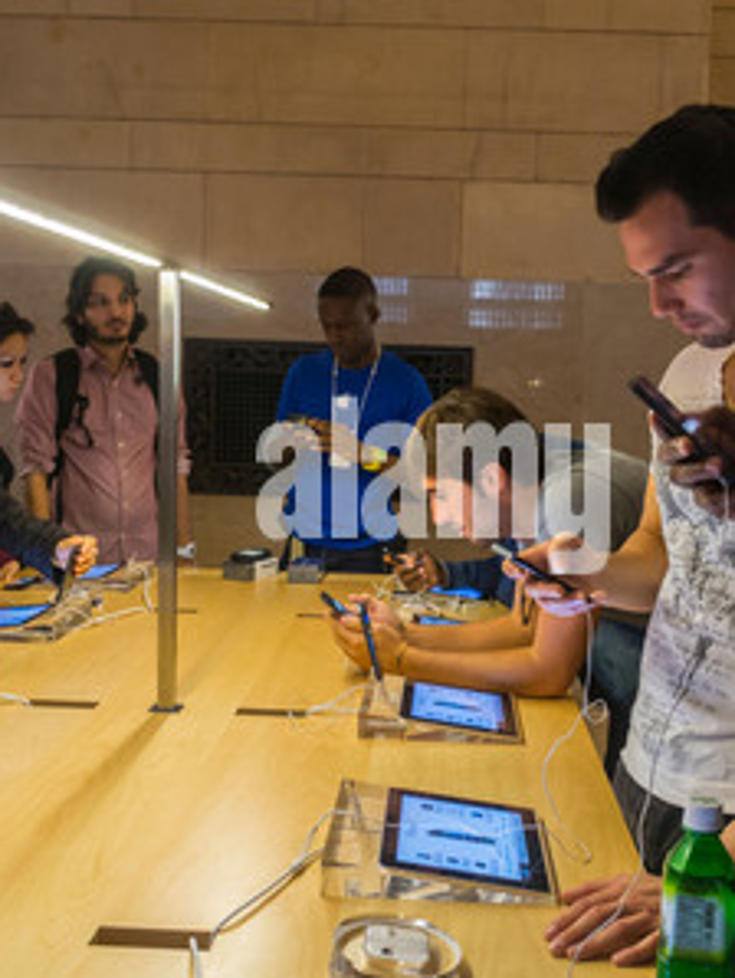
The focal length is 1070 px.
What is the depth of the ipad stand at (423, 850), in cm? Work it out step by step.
Edge pixels: (322, 849), (551, 855)
Physical span: about 26.1 cm
Span in the image = sqrt((551 - 322)^2 + (855 - 849)^2) = 229 px
Depth = focal length * physical span / span in the image = 1070 * 26.1 / 229 = 122.0 cm
